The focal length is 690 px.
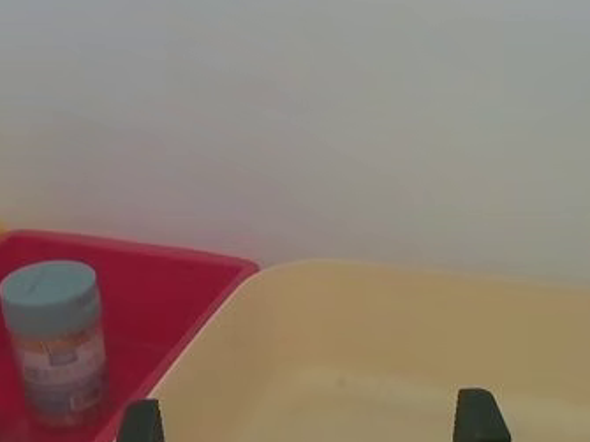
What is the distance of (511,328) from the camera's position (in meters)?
0.382

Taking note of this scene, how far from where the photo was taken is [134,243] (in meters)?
0.440

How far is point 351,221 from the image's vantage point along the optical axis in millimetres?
431

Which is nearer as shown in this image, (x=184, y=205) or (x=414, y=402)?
(x=414, y=402)

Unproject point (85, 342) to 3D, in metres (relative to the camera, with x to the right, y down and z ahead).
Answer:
(-0.110, 0.064, 0.356)

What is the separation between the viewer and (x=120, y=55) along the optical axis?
1.437ft

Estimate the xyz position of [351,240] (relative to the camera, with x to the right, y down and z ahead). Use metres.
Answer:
(0.035, 0.013, 0.436)

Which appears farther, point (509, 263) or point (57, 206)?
point (57, 206)

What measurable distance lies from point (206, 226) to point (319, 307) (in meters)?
0.105

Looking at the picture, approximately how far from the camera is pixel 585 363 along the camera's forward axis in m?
0.375

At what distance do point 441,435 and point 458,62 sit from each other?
0.201m

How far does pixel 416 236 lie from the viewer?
0.422 metres

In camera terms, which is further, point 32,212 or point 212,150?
point 32,212

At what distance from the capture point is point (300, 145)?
423 millimetres

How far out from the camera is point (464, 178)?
0.396 meters

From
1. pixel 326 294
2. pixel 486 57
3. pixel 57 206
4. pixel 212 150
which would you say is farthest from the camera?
pixel 57 206

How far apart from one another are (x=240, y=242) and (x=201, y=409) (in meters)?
0.159

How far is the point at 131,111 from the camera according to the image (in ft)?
1.475

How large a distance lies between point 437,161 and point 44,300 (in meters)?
0.225

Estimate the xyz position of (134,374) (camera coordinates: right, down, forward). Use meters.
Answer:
(-0.098, 0.094, 0.416)

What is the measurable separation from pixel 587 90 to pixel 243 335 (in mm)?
215

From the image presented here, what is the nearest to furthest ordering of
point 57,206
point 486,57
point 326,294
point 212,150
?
point 486,57 → point 326,294 → point 212,150 → point 57,206

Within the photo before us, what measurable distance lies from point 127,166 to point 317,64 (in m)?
0.149
